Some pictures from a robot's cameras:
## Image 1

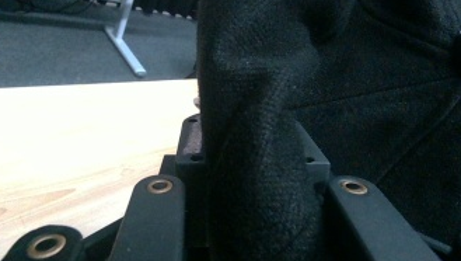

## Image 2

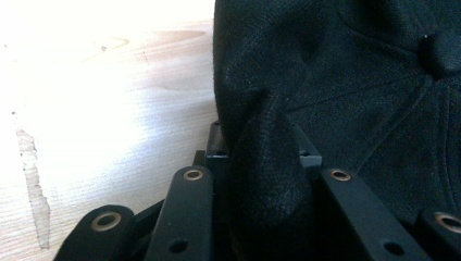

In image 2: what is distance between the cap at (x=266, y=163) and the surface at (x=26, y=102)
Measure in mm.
The distance is about 186 millimetres.
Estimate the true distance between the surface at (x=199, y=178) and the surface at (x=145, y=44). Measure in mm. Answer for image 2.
179 millimetres or so.
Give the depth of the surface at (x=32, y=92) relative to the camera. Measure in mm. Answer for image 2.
It's roughly 169 millimetres from the lens.
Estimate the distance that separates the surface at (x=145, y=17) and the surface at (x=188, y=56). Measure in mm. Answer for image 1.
That's roughly 540 millimetres.
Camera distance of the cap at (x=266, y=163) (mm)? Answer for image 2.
Its depth is about 69 millimetres.
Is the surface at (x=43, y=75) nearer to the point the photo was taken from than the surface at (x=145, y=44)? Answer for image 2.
Yes
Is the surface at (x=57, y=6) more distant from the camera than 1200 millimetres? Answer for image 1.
Yes
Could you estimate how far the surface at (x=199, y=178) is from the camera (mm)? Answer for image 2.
I'd say 75 millimetres.
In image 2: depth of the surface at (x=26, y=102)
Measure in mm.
Somewhere near 166 millimetres.
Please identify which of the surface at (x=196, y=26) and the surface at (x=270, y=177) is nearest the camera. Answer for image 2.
The surface at (x=270, y=177) is nearer.
